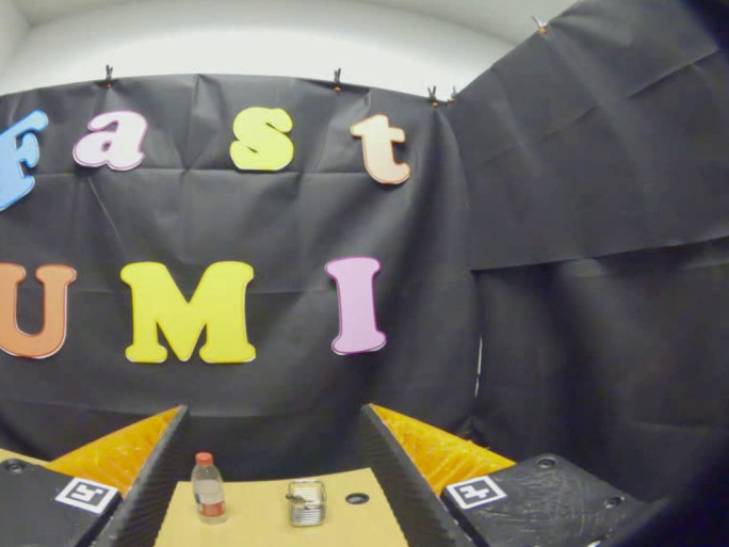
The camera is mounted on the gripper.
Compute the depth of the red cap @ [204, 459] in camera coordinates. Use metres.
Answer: 0.487
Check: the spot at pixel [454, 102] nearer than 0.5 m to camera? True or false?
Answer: False
